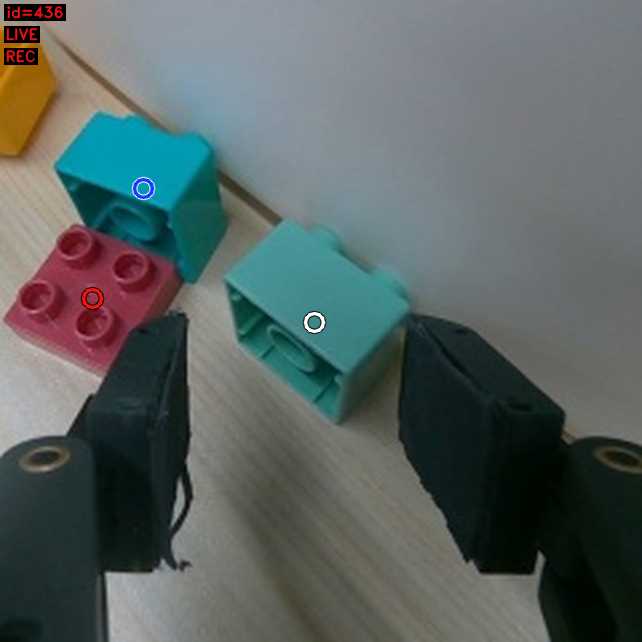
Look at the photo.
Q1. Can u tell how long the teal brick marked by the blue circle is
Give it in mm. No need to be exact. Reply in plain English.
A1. It comes to about 42 mm.

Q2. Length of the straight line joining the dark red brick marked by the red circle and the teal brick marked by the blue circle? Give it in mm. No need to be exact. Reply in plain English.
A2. Somewhere around 31 mm.

